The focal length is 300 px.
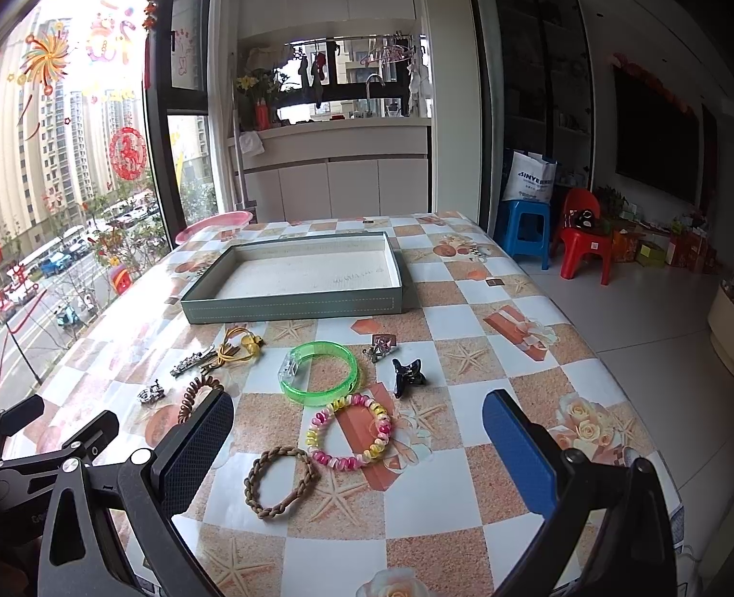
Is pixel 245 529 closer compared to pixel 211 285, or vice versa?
pixel 245 529

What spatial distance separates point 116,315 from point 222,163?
57.80 inches

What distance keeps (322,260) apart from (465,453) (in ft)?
1.275

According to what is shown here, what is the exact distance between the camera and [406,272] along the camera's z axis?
1.487 ft

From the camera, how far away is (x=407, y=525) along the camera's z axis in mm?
147

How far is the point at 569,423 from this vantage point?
0.195 metres

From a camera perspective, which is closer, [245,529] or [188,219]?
[245,529]

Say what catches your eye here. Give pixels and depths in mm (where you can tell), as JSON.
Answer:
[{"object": "tray", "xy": [293, 302], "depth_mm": 344}, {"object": "pink bead bracelet", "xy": [349, 431]}]

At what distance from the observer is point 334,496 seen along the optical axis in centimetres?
16.8

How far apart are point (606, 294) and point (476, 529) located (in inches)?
76.76

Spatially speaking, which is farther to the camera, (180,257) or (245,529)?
(180,257)

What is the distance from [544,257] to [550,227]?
0.252 metres

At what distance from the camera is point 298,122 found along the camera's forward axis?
1.793 metres

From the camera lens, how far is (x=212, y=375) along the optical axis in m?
0.273

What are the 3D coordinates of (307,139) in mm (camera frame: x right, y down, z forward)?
(-324, -891, 1466)

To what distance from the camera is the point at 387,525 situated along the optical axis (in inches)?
5.86

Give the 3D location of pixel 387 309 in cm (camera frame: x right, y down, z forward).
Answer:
(2.4, 1.3, 35.2)

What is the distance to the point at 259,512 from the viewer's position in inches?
5.85
